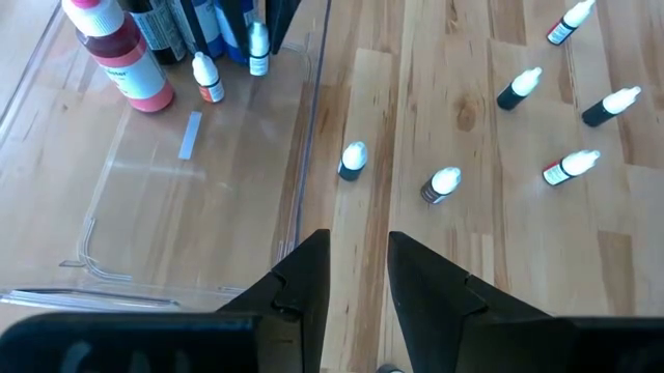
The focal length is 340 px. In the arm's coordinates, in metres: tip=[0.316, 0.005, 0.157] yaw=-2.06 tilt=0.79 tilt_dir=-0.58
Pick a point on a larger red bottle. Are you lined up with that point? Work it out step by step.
Larger red bottle: pixel (109, 34)
Where the gripper would land if it went straight down: (329, 303)
Error right in the picture: about -0.146 m
Error up in the picture: about 0.147 m
Picture right, in the arm's axes = (cos(yaw), sin(yaw)) = (cos(-2.06), sin(-2.06)) = (-0.470, -0.883)
Picture up, in the arm's axes = (-sin(yaw), cos(yaw)) = (0.883, -0.470)
Move = error right * picture right + error up * picture up = -0.146 * (-0.470, -0.883) + 0.147 * (0.883, -0.470) = (0.198, 0.060) m
New position = tip + move = (0.316, 0.005) + (0.198, 0.060) = (0.514, 0.065) m
Distance to move = sqrt(0.198^2 + 0.060^2) = 0.207 m
Lined up (within 0.02 m)? 0.207 >= 0.02, so no
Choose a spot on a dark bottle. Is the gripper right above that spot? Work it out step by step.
Dark bottle: pixel (171, 50)
Where the gripper would land if it went straight down: (329, 303)
Error right in the picture: about -0.140 m
Error up in the picture: about 0.202 m
Picture right, in the arm's axes = (cos(yaw), sin(yaw)) = (cos(-2.06), sin(-2.06)) = (-0.470, -0.883)
Picture up, in the arm's axes = (-sin(yaw), cos(yaw)) = (0.883, -0.470)
Move = error right * picture right + error up * picture up = -0.140 * (-0.470, -0.883) + 0.202 * (0.883, -0.470) = (0.244, 0.029) m
New position = tip + move = (0.316, 0.005) + (0.244, 0.029) = (0.560, 0.034) m
Distance to move = sqrt(0.244^2 + 0.029^2) = 0.246 m
Lined up (within 0.02 m)? 0.246 >= 0.02, so no
